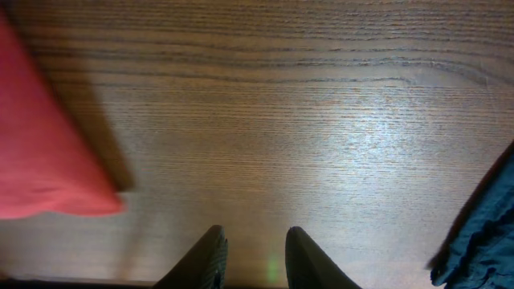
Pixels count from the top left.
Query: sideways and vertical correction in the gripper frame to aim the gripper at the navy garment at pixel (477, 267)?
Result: Right by 218 mm and down by 145 mm.
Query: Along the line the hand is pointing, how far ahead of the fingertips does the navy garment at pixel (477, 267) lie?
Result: 111 mm.
